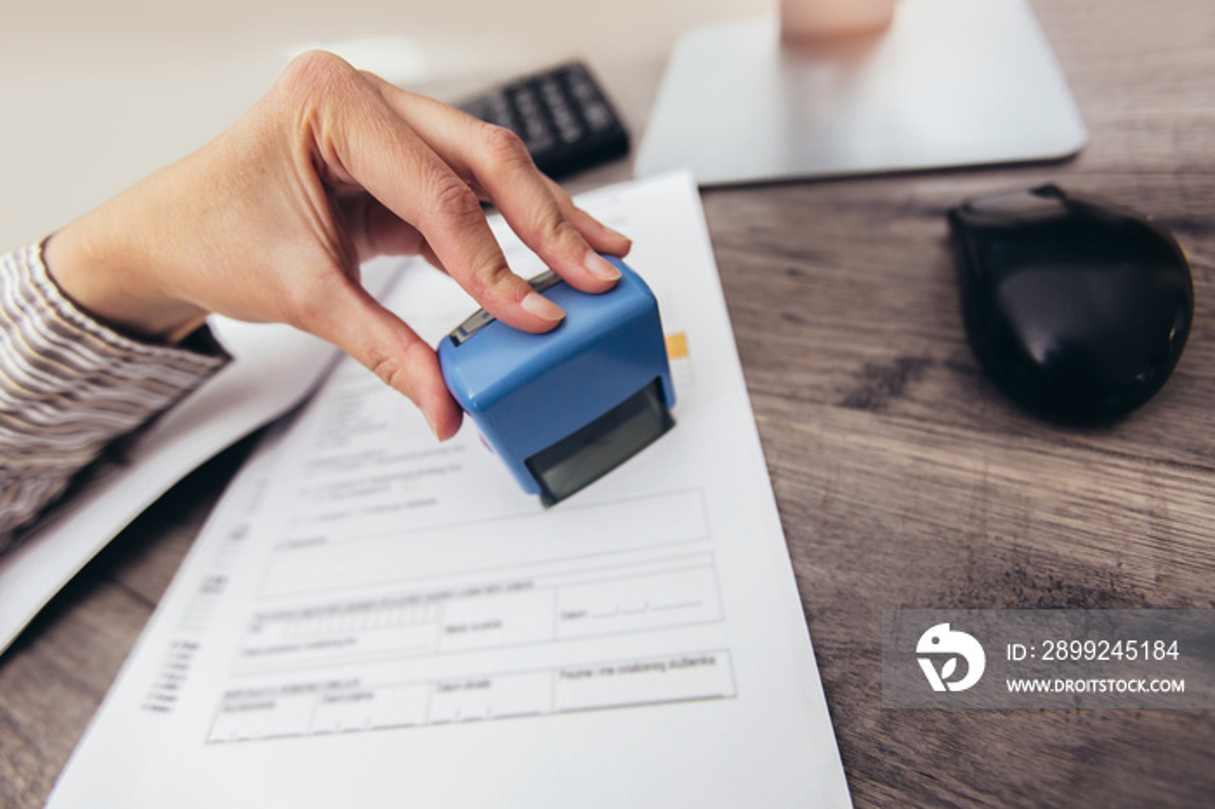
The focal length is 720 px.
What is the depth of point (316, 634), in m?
0.228
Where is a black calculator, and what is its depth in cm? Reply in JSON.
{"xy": [556, 118], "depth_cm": 35.2}
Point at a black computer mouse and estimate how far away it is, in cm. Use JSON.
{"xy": [1071, 301], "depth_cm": 21.1}
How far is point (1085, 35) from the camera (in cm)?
32.3
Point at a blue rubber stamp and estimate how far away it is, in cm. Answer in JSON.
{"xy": [566, 384], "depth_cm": 20.0}
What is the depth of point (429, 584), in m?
0.227
